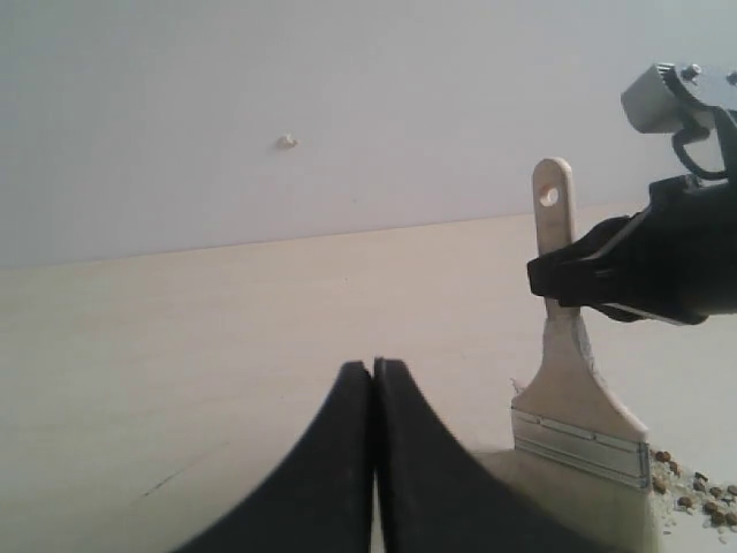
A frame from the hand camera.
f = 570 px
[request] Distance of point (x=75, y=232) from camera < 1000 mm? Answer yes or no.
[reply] Yes
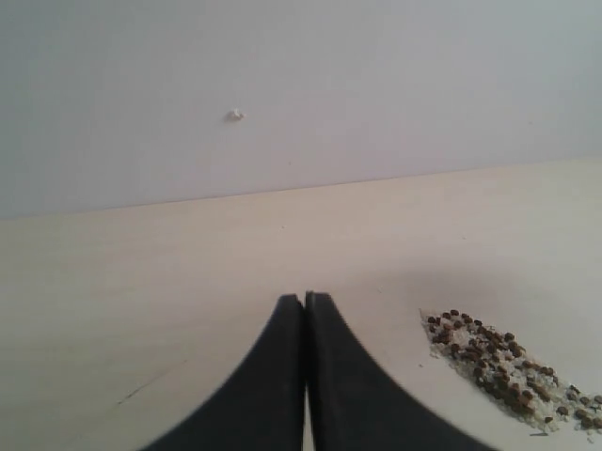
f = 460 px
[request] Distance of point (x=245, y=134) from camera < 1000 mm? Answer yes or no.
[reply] Yes
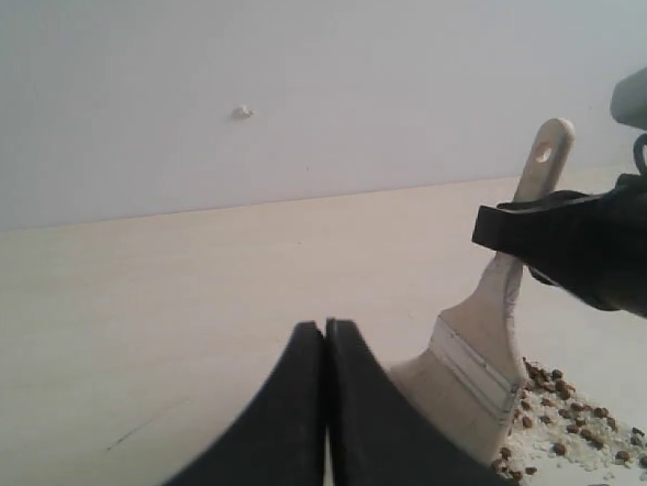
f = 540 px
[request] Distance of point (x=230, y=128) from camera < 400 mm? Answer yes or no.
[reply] No
